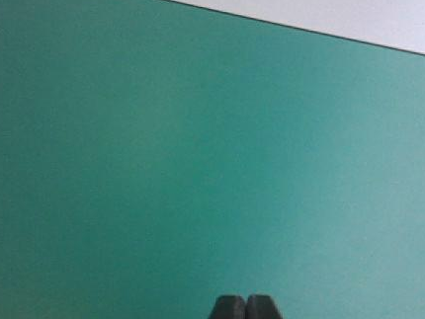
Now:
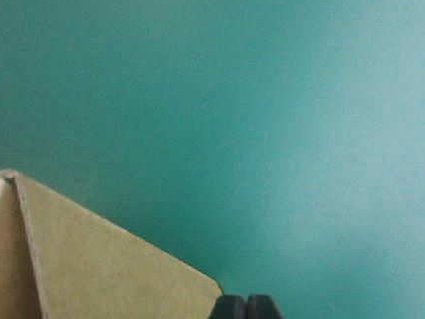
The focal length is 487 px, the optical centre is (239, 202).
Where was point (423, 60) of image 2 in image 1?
[383, 280]
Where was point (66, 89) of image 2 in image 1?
[69, 289]
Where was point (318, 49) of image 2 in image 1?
[294, 265]
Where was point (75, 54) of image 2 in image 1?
[81, 258]
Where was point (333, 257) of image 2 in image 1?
out of view
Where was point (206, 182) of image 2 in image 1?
out of view
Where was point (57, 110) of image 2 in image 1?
[59, 308]
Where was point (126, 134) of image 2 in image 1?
out of view
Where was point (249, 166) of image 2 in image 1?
out of view
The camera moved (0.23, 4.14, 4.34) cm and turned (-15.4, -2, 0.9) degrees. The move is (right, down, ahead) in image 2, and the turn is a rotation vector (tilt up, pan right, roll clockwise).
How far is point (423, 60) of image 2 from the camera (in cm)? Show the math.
Same point in image 1: (383, 280)
Lens distortion: small
With the camera's turn undone = (383, 280) rotated by (15.4, 2, -0.9) degrees = (401, 146)
Disparity in y = 146 - 60 = 86 px
Pixels from centre = 146 - 202 = -56 px
Depth = (focal length * move down - pixels from centre * move ahead) / disparity = (487 * 4.14 - (-56) * 4.34) / 86 = (2016.18 - (-243.04)) / 86 = 2259.22 / 86 = 26.3 cm
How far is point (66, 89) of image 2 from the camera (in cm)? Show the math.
Same point in image 1: (69, 289)
Lens distortion: small
With the camera's turn undone = (69, 289) rotated by (15.4, 2, -0.9) degrees = (90, 159)
Disparity in y = 159 - 89 = 70 px
Pixels from centre = 159 - 202 = -43 px
Depth = (focal length * move down - pixels from centre * move ahead) / disparity = (487 * 4.14 - (-43) * 4.34) / 70 = (2016.18 - (-186.62)) / 70 = 2202.8 / 70 = 31.5 cm
